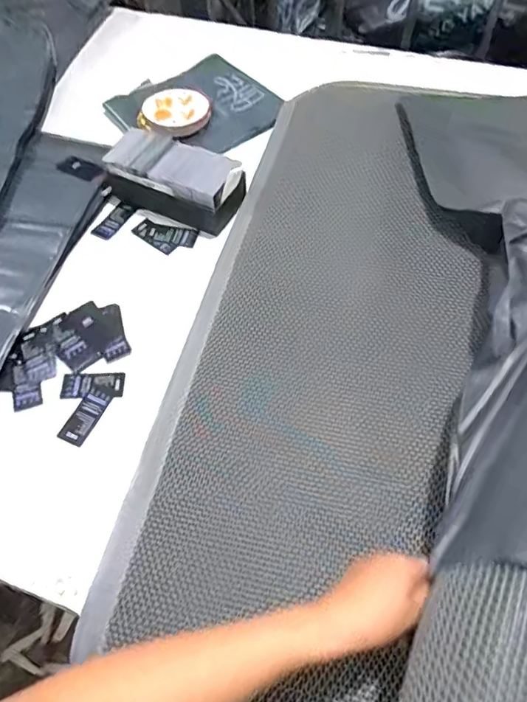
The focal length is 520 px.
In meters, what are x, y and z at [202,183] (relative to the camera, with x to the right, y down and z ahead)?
(-0.099, -0.271, 0.845)

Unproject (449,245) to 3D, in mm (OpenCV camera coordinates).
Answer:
(266, -150, 744)

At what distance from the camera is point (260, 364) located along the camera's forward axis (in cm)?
69.4

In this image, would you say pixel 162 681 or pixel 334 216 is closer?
pixel 162 681

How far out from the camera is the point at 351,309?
0.738m

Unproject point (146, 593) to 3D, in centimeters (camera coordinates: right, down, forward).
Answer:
(-12.0, 24.8, 53.3)

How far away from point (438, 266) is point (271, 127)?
45.6cm

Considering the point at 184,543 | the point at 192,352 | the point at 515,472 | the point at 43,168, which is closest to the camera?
the point at 515,472

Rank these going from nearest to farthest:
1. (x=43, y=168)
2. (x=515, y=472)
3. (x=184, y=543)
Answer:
1. (x=515, y=472)
2. (x=184, y=543)
3. (x=43, y=168)

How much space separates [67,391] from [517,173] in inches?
28.68

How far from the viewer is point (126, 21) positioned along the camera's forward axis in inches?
47.78

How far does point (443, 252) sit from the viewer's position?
0.743 m

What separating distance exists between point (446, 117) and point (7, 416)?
0.815 m

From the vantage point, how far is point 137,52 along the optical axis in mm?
1189

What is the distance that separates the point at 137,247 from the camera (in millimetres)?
863

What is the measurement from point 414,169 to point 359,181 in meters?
0.087

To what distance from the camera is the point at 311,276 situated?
75.8cm

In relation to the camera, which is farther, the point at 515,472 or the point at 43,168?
the point at 43,168

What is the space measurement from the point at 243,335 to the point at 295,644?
0.402 m

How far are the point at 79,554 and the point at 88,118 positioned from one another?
0.881m

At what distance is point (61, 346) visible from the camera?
2.480 ft

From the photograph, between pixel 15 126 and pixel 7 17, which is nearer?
pixel 15 126

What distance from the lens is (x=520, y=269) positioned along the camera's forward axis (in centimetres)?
65.3
